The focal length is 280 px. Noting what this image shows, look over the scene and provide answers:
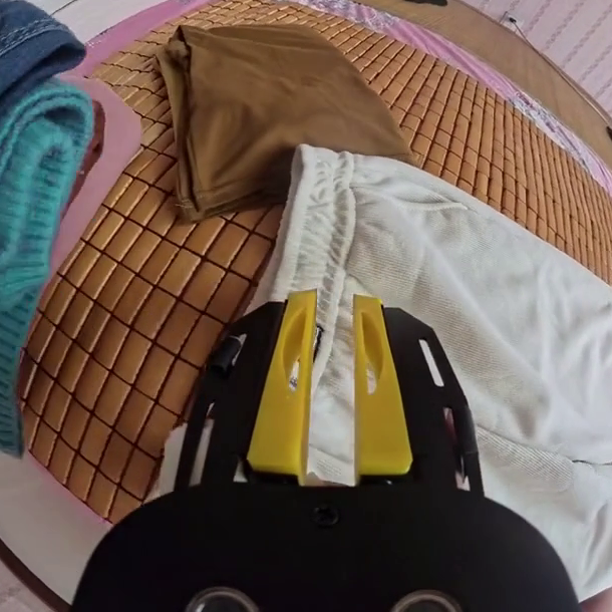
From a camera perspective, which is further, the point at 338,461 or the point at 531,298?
the point at 531,298

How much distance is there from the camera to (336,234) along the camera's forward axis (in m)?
0.219

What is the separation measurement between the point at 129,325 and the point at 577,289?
53.0cm

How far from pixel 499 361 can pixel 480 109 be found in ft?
1.548

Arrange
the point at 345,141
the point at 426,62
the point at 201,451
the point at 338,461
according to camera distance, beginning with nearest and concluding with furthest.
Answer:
the point at 201,451, the point at 338,461, the point at 345,141, the point at 426,62

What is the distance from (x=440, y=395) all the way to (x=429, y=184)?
0.255 meters

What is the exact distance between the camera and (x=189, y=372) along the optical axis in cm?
21.0

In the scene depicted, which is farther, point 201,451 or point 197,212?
point 197,212

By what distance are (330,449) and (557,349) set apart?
289mm

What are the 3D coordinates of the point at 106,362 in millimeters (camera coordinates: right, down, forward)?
(-168, 48, 204)

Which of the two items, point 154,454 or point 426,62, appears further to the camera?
point 426,62

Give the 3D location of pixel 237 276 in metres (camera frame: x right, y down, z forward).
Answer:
(-0.058, -0.024, 0.234)

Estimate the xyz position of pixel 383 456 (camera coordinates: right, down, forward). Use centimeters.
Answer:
(1.8, 3.7, 6.1)

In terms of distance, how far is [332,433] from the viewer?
193mm

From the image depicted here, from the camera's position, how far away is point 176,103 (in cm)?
25.9

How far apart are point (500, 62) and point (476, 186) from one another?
0.677 m

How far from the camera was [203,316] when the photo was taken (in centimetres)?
22.3

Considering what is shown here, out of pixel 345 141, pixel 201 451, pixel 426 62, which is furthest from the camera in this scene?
pixel 426 62

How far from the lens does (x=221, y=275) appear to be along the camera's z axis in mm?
233

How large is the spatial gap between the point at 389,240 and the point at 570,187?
1.710 ft

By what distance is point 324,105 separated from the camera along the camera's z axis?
0.831 feet

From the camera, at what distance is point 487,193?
312mm

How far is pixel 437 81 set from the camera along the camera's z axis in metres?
0.382
